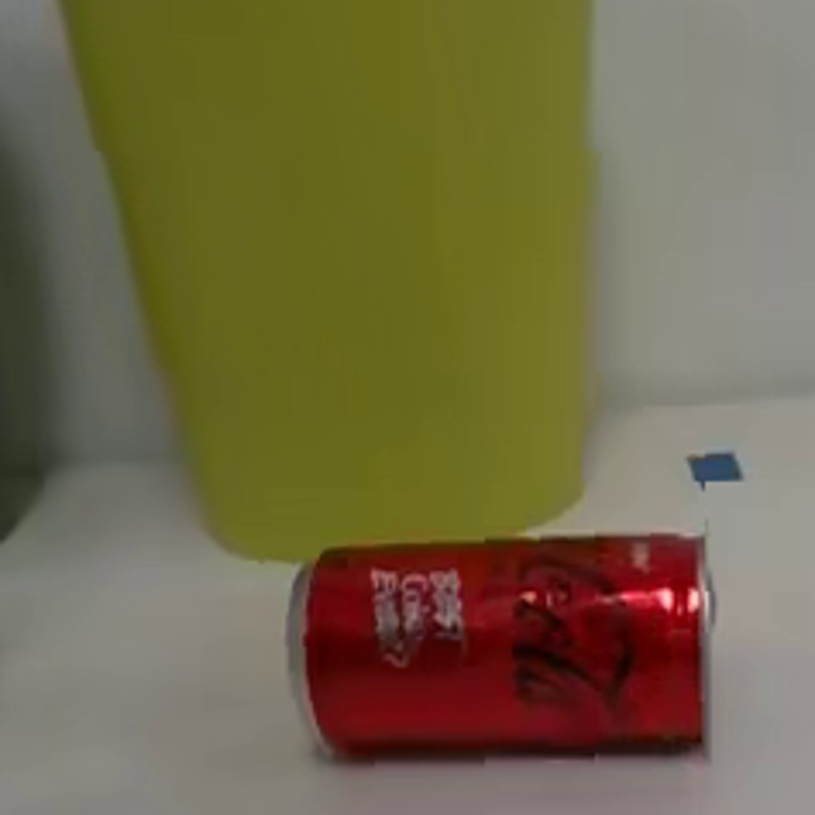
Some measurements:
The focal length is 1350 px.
> In the real world, how wide is the red can, in mm?
55 millimeters
> real length of the red can, in mm?
102 millimeters
> Which of the light green bin and the red can is the camera farther from?
the light green bin
